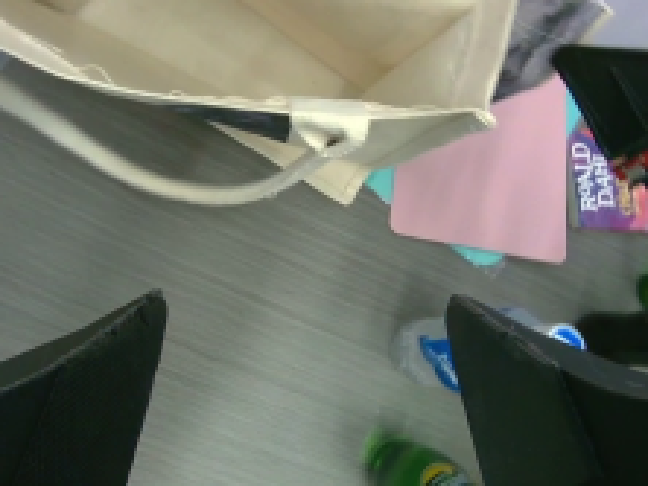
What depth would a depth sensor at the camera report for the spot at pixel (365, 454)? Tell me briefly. Its depth is about 0.441 metres.
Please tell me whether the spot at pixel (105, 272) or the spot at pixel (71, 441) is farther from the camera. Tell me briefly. The spot at pixel (105, 272) is further away.
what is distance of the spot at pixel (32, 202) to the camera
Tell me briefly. The spot at pixel (32, 202) sits about 0.418 metres away.
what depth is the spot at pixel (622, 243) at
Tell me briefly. I'd estimate 0.580 metres.
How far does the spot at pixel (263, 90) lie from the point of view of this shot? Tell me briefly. Roughly 0.504 metres from the viewpoint.
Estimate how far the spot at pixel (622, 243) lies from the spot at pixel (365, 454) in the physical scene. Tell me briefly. They're about 0.416 metres apart.
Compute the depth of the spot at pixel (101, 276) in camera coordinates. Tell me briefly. Around 0.419 metres.
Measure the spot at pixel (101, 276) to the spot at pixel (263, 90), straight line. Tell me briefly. Straight line: 0.253 metres.
